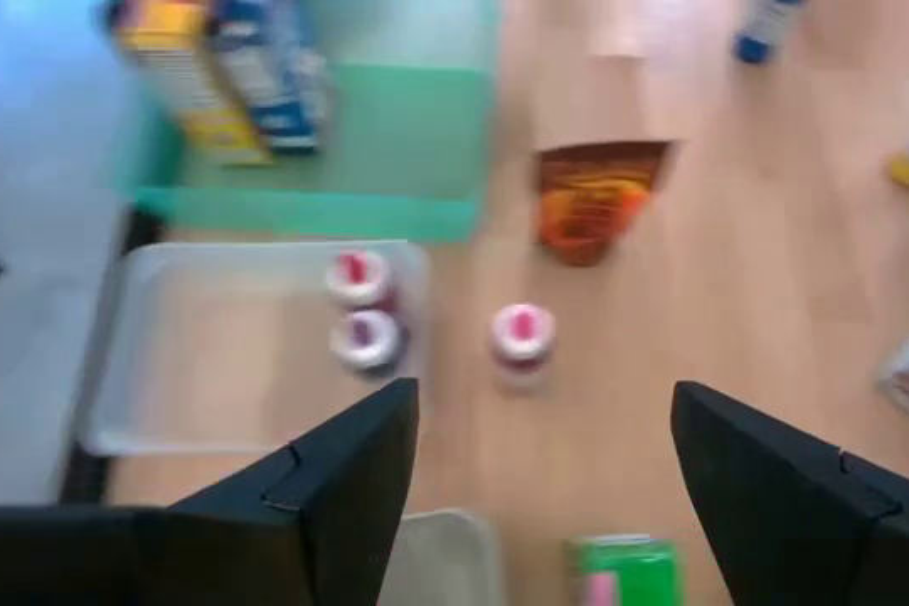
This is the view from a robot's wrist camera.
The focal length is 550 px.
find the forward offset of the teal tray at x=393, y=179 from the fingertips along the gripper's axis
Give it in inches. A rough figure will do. 13 in
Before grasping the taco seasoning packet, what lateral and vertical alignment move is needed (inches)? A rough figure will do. 2 in to the right, 1 in up
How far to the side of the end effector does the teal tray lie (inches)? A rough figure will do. 4 in to the left
